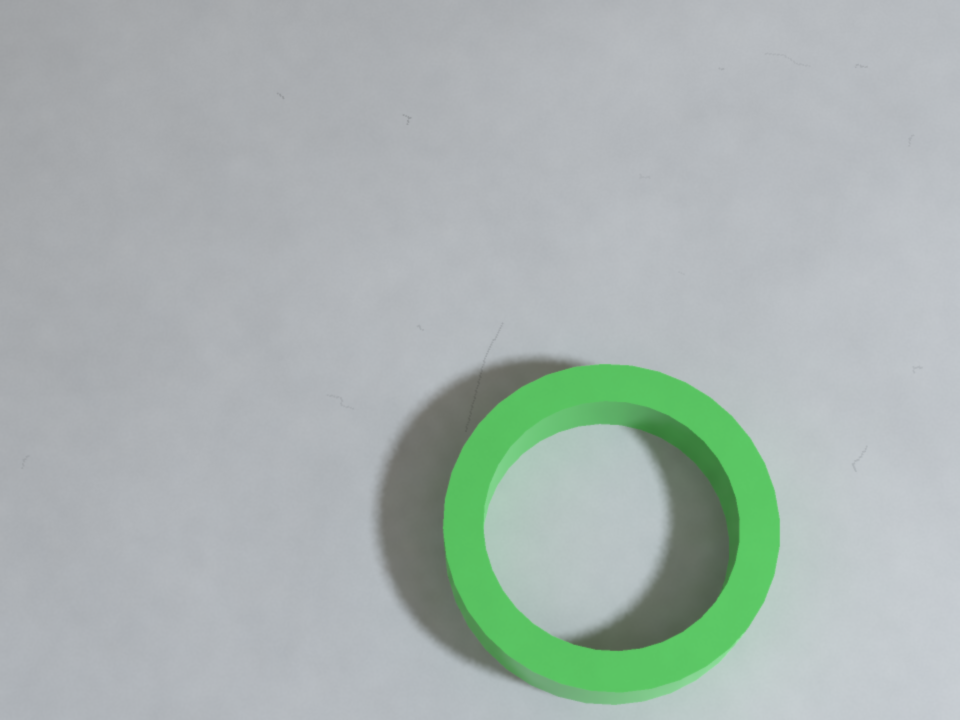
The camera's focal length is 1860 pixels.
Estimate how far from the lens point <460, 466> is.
556 mm.

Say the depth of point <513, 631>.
539 mm.

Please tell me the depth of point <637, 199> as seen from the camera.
610 mm.

